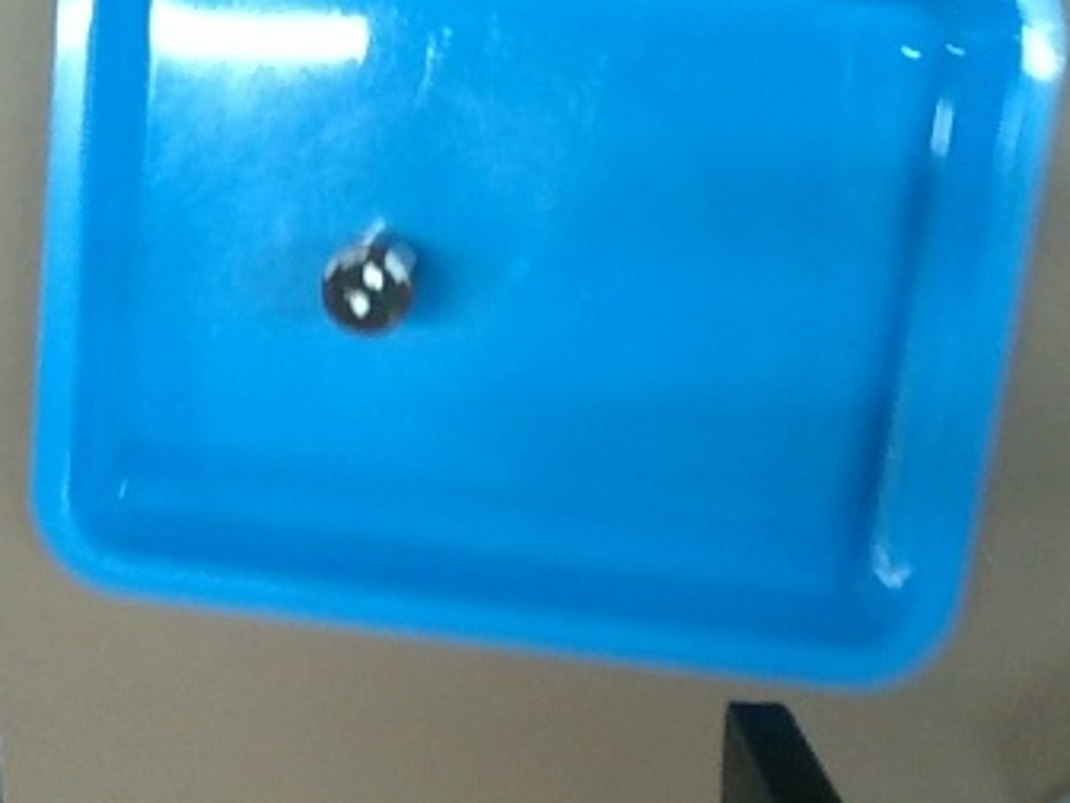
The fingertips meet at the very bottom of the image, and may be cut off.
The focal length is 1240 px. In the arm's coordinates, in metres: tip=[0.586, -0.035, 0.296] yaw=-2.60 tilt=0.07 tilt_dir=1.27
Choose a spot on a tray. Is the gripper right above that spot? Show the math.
Tray: pixel (676, 170)
Where the gripper would land: (448, 366)
Offset right in the picture ≈ 0.082 m
Offset up in the picture ≈ 0.071 m
Picture right, in the arm's axes = (cos(yaw), sin(yaw)) = (cos(-2.60), sin(-2.60)) = (-0.857, -0.516)
Picture up, in the arm's axes = (-sin(yaw), cos(yaw)) = (0.516, -0.857)
Move = offset right × picture right + offset up × picture up = 0.082 × (-0.857, -0.516) + 0.071 × (0.516, -0.857) = (-0.034, -0.103) m
Goal = tip + move = (0.586, -0.035) + (-0.034, -0.103) = (0.552, -0.138) m
Distance to move = √((-0.034)² + (-0.103)²) = 0.108 m
Lined up (within 0.02 m)? 0.108 ≥ 0.02, so no
